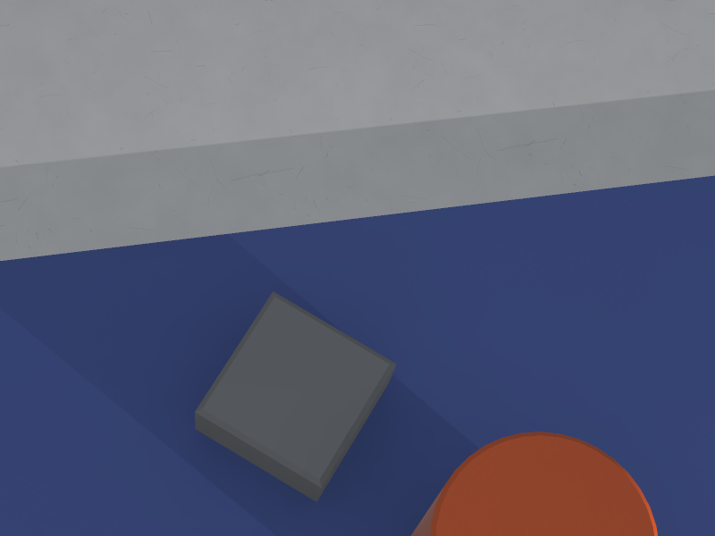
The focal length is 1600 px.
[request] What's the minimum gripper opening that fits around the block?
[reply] 35 millimetres
